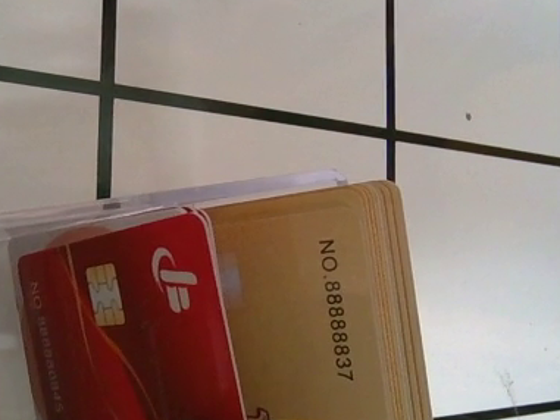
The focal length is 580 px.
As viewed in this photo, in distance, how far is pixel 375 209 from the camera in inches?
3.88

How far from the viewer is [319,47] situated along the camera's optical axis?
0.193 metres

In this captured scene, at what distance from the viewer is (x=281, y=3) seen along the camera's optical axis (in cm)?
18.6

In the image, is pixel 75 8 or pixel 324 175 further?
pixel 324 175

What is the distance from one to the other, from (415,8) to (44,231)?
6.03 inches

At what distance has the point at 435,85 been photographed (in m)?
0.220

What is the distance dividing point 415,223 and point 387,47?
0.203 feet

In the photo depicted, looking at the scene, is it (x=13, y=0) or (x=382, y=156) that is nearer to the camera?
(x=13, y=0)

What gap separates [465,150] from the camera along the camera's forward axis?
22.6 centimetres

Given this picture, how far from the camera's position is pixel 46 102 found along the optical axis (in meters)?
0.144

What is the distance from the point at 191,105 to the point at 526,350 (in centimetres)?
16.4

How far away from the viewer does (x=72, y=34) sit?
0.149m

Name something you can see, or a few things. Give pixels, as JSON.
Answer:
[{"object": "thin red plastic card", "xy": [131, 322]}]

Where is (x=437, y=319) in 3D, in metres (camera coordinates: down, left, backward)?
(0.039, -0.055, -0.211)

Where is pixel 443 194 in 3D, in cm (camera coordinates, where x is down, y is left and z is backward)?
(-0.5, -5.8, -21.8)

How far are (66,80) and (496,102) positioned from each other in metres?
0.166

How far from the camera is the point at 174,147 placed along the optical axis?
16.2 centimetres

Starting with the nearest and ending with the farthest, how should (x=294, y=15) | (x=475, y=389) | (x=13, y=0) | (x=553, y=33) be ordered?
1. (x=13, y=0)
2. (x=294, y=15)
3. (x=475, y=389)
4. (x=553, y=33)
